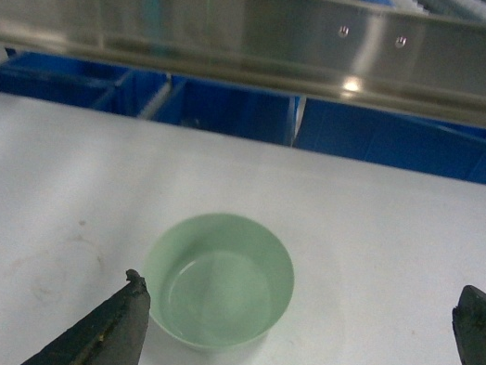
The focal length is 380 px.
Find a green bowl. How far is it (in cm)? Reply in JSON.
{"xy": [220, 280], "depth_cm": 34.2}
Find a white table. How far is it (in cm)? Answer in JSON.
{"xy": [49, 163], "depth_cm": 41.6}
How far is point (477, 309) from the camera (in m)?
0.092
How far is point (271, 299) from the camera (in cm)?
33.0
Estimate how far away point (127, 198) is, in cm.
39.6
